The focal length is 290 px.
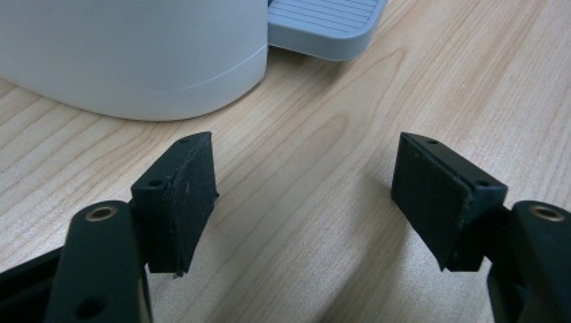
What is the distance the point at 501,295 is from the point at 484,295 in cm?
3.6

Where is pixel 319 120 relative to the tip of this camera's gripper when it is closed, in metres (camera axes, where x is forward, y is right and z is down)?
(0.008, 0.004, -0.019)

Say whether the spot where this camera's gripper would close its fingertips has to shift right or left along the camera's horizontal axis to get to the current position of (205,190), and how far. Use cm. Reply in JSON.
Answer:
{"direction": "left", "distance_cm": 3.4}

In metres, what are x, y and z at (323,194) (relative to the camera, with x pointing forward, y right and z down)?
(0.106, 0.014, 0.012)

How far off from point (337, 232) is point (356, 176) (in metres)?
0.022

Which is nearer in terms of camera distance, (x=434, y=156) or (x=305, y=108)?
(x=434, y=156)

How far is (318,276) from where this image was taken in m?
0.094

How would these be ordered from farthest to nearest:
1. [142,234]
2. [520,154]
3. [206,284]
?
[520,154] → [206,284] → [142,234]

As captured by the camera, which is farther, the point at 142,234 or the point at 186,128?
the point at 186,128

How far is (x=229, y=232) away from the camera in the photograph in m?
0.100

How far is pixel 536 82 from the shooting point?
12.9 centimetres

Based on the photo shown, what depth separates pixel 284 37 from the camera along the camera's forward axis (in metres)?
0.104

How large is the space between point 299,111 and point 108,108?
74mm

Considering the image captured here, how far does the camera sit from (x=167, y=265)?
0.235 feet

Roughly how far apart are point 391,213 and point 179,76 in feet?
0.282

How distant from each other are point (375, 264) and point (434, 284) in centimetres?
1.9

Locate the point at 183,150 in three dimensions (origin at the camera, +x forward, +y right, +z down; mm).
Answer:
(82, -29, -3)

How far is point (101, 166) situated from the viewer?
11.0cm

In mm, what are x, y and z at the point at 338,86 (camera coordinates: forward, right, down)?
(127, 23, -33)

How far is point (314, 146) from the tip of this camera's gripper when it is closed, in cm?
0.9

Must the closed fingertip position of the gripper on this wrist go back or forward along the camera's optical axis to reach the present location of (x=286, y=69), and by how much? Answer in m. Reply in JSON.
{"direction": "forward", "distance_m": 0.020}

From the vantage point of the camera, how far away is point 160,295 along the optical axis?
9.1 centimetres

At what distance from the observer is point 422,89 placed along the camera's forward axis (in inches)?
5.00

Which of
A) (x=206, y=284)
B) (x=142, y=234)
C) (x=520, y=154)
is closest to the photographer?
(x=142, y=234)

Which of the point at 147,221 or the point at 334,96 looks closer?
the point at 147,221

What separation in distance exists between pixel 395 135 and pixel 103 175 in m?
0.113

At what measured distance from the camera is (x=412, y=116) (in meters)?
0.121
